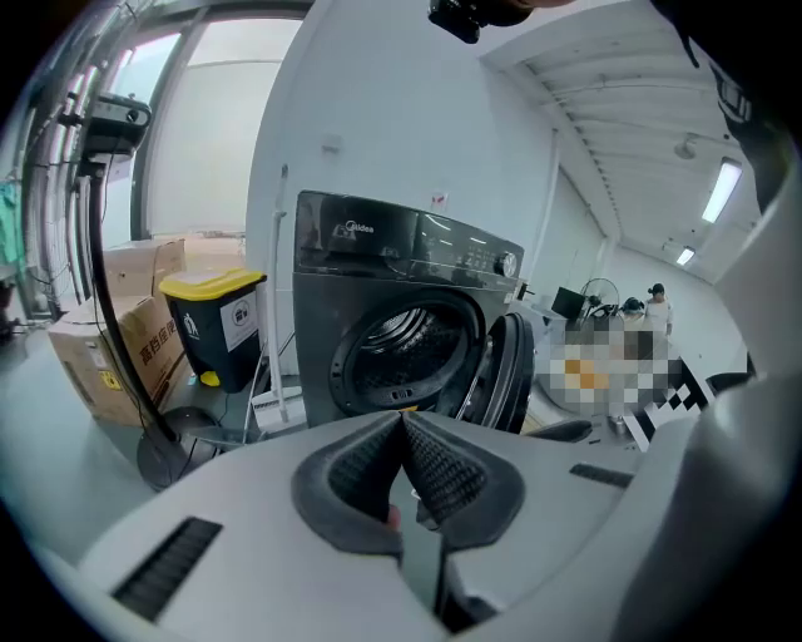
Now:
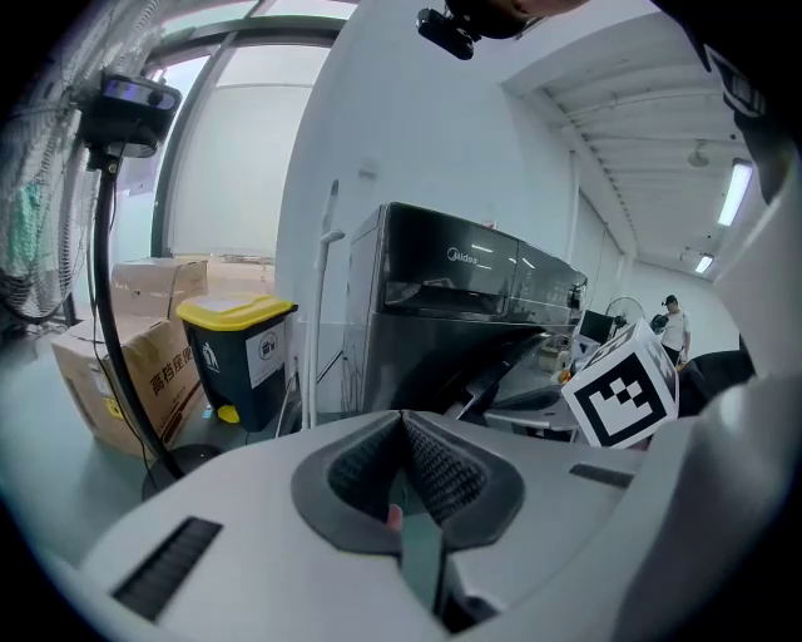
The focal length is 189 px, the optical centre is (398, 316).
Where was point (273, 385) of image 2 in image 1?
[248, 348]
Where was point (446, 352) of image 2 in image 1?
[354, 305]
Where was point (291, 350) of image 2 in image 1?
[263, 317]
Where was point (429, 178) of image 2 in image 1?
[393, 151]
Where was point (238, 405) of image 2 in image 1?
[218, 370]
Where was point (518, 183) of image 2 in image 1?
[490, 157]
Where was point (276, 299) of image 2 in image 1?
[247, 270]
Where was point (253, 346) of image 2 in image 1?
[227, 313]
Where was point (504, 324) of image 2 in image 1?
[408, 284]
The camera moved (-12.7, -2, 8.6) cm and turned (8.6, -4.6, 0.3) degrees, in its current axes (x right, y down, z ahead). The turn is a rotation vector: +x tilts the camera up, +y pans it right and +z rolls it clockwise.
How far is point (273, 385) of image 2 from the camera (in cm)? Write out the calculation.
Match in image 1: (248, 348)
Lens distortion: too large to triangulate
Depth by eye ≈ 78.2 cm
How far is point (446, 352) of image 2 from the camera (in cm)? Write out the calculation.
Match in image 1: (354, 305)
Lens distortion: small
Corrected for the turn = (354, 305) rotated by (-8.6, 4.6, -0.3) degrees = (370, 334)
Parallax in x = 370 - 446 = -76 px
Pixels from centre = 370 - 398 = -28 px
Depth = (focal length × move right - pixels from centre × move ahead) / parallax = (189 × (-12.7) - (-28) × 8.6) / (-76) = (-2400.3 - (-240.8)) / (-76) = -2159.5 / (-76) = 28.4 cm
